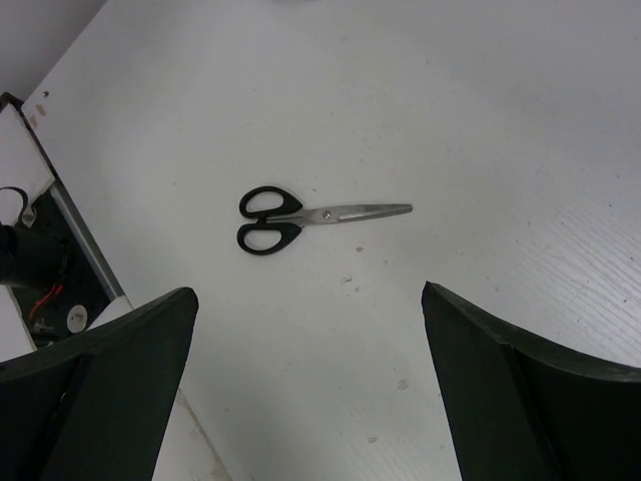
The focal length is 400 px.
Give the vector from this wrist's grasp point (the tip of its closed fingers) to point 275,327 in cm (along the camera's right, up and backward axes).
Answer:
(-3.4, -5.2, -18.6)

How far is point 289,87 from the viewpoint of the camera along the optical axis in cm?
38.9

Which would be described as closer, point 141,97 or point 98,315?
point 98,315

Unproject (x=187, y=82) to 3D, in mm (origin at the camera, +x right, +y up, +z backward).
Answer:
(-153, 182, -447)

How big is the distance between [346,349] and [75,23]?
0.614 meters

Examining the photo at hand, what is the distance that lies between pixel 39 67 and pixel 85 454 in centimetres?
69.6

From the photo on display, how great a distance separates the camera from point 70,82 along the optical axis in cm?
53.6

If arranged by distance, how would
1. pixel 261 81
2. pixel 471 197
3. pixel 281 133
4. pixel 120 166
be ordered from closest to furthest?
pixel 471 197 → pixel 281 133 → pixel 261 81 → pixel 120 166

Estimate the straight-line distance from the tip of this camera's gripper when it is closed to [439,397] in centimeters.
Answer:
17.7

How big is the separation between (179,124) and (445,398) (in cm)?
41.0

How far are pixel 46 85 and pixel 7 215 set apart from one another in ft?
0.641

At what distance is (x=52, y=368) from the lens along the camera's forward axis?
0.074 meters

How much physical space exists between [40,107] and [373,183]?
51.0 cm

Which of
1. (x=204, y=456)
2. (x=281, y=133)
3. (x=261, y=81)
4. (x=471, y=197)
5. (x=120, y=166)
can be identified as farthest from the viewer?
(x=120, y=166)

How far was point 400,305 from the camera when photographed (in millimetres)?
301

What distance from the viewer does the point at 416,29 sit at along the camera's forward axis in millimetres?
350

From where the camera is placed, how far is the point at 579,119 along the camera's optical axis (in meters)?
0.282

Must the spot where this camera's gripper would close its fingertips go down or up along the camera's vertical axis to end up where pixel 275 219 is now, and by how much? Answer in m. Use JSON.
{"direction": "up", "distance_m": 0.040}

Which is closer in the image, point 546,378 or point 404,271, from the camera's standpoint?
point 546,378

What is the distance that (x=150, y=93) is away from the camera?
0.466 meters

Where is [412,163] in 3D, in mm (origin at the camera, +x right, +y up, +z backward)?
(73, 65, -323)

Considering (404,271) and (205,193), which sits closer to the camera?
(404,271)

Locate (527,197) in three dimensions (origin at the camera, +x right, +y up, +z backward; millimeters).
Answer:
(148, 33, -283)

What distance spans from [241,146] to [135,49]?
24.0 centimetres

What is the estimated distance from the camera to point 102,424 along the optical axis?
0.086 metres

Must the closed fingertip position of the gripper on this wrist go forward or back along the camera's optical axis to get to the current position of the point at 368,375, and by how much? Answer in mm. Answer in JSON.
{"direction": "forward", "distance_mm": 148}

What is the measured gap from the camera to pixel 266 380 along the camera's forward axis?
32.8cm
